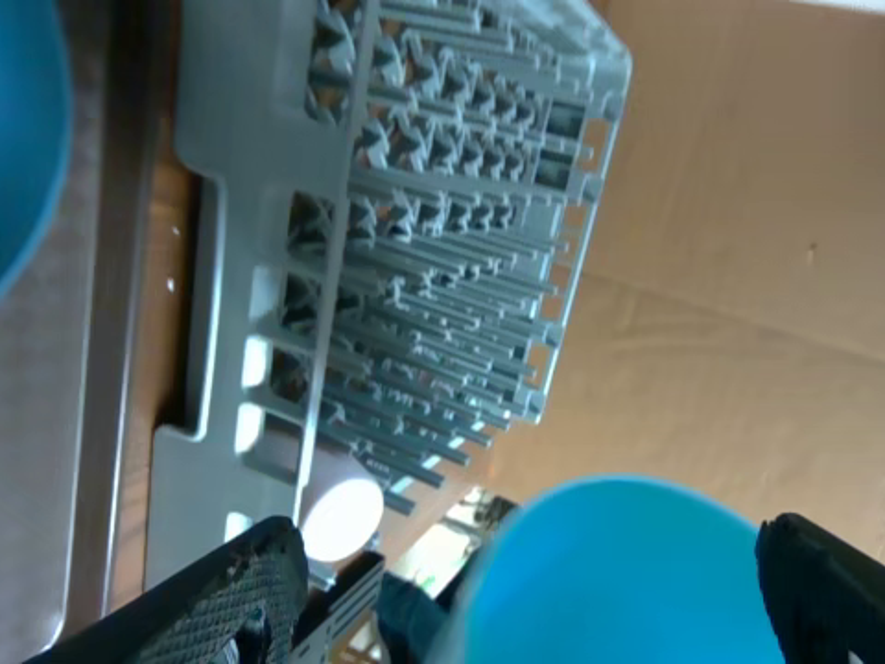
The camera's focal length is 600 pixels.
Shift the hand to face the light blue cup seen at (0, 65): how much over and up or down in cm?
left 17.7 centimetres / up 6.5 centimetres
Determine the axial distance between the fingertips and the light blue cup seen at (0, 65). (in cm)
14.8 centimetres
